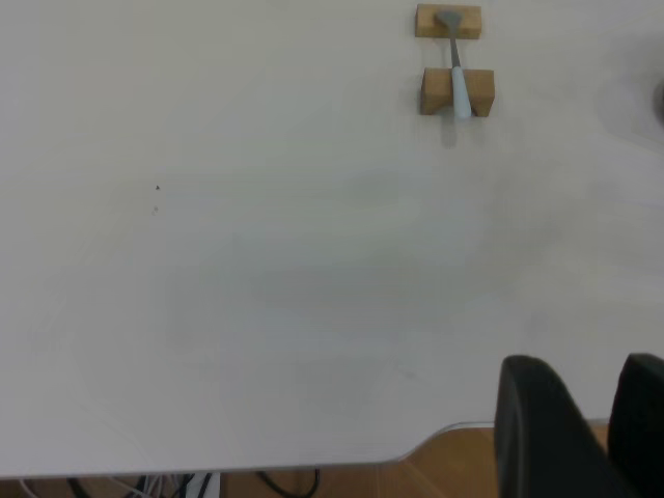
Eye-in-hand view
Estimate, in the real 3D scene, the distance from the surface at column 73, row 39 to the surface at column 623, row 118. Measure in millimetres. 526 millimeters.
Along the viewing direction, how far away is the surface at column 73, row 39, in millimetres? 626 millimeters.
Quick one: the surface at column 22, row 379 or the surface at column 501, row 119, which is farther out from the camera? The surface at column 501, row 119.
Verify: the surface at column 623, row 118 has smaller depth from the camera than the surface at column 168, row 307. Nope.
